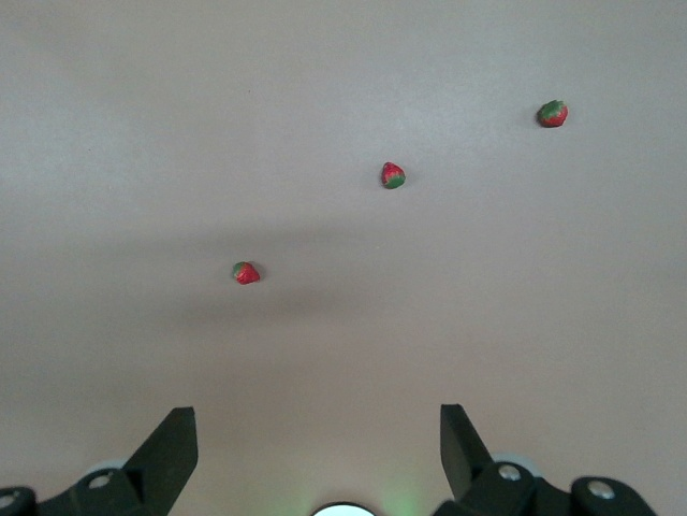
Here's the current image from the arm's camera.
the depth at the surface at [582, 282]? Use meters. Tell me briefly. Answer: It's 0.609 m away.
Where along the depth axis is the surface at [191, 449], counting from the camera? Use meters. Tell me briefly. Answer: 0.149 m or so.
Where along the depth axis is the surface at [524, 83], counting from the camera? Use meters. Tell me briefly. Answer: It's roughly 0.550 m from the lens.
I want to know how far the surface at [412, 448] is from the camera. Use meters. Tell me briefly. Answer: The surface at [412, 448] sits about 0.687 m away.
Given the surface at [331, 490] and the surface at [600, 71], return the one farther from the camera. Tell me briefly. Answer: Looks like the surface at [331, 490].
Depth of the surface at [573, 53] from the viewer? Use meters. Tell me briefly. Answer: It's about 0.539 m away.
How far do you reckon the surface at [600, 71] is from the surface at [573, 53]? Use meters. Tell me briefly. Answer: I'd say 0.044 m.
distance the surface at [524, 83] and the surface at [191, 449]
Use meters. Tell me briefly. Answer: About 0.582 m apart.
